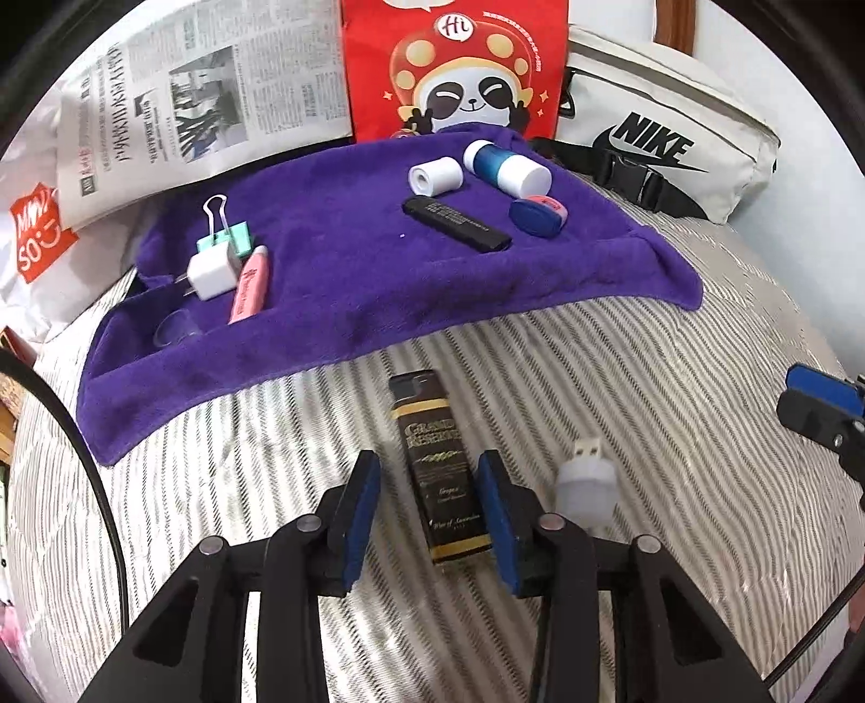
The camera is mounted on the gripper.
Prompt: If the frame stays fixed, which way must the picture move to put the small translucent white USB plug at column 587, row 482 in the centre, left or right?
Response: Left

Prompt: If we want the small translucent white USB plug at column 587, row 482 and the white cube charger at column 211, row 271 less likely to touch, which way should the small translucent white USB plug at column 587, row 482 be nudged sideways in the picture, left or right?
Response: Right

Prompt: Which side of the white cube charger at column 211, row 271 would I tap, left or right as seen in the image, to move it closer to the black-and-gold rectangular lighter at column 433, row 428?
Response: Left

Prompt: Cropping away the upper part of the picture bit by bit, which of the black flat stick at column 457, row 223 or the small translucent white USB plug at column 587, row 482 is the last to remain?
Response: The small translucent white USB plug

